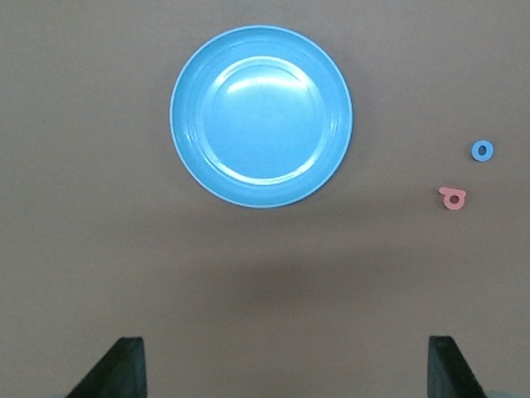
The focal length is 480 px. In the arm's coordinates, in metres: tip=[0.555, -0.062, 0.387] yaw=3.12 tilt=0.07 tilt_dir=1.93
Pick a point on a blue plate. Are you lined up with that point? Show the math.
Blue plate: at (260, 115)
Where the gripper would land: (300, 168)
Offset right in the picture ≈ -0.043 m
Offset up in the picture ≈ 0.060 m
Picture right, in the arm's axes = (cos(yaw), sin(yaw)) = (cos(3.12), sin(3.12)) = (-1.000, 0.022)
Picture up, in the arm's axes = (-sin(yaw), cos(yaw)) = (-0.022, -1.000)
Move = offset right · picture right + offset up · picture up = -0.043 · (-1.000, 0.022) + 0.060 · (-0.022, -1.000) = (0.042, -0.061) m
New position = tip + move = (0.555, -0.062) + (0.042, -0.061) = (0.597, -0.123) m
Distance to move = √(0.042² + (-0.061)²) = 0.074 m
Lined up (within 0.02 m)? 0.074 ≥ 0.02, so no
